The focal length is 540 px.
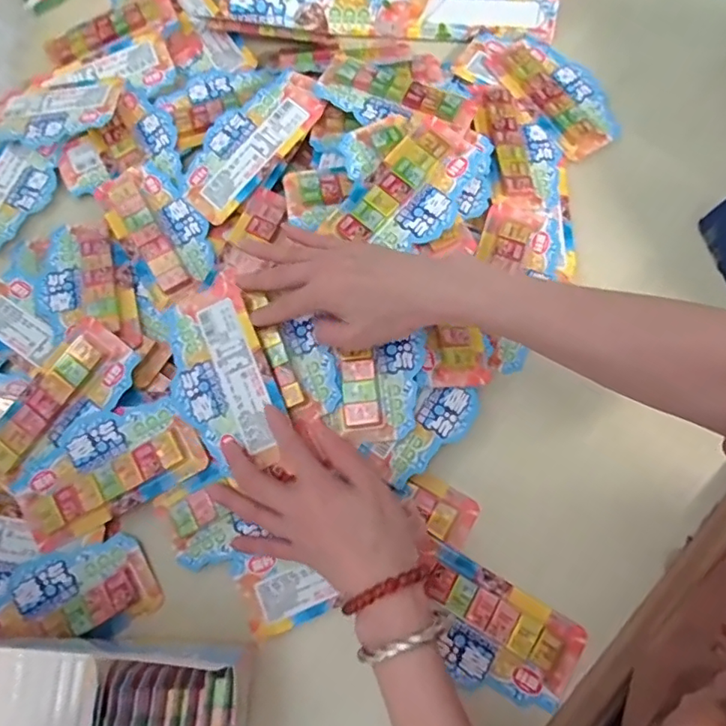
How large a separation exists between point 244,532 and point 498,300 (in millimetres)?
253

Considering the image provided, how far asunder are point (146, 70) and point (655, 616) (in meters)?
0.657

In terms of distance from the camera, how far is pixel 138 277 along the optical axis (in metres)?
0.478

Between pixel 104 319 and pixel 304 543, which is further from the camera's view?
pixel 104 319

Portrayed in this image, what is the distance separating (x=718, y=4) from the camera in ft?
1.888

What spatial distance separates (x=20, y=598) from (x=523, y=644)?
14.66 inches

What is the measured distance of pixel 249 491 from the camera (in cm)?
37.1

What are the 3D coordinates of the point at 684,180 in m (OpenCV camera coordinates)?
(0.306, -0.174, 0.513)

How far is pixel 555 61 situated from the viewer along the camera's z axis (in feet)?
1.785

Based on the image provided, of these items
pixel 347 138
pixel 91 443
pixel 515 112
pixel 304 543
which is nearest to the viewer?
pixel 304 543

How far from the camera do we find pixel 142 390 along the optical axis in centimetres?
44.1

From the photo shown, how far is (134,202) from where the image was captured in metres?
0.489

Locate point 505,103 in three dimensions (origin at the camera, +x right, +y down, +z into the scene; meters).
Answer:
(0.137, -0.250, 0.520)

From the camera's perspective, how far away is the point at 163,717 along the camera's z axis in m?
0.342

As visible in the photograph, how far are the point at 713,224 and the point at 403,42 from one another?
356mm

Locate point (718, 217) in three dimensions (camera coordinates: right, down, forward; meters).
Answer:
(0.306, -0.125, 0.463)

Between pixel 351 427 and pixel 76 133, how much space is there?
389 mm

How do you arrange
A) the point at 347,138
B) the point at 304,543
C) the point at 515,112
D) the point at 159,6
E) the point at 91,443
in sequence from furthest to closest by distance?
the point at 159,6
the point at 515,112
the point at 347,138
the point at 91,443
the point at 304,543

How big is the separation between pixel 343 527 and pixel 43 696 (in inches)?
10.52

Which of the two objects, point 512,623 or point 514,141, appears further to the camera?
point 514,141

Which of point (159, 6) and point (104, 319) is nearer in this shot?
point (104, 319)

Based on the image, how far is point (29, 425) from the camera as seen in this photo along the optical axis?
42.0cm

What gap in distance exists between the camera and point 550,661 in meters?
0.379
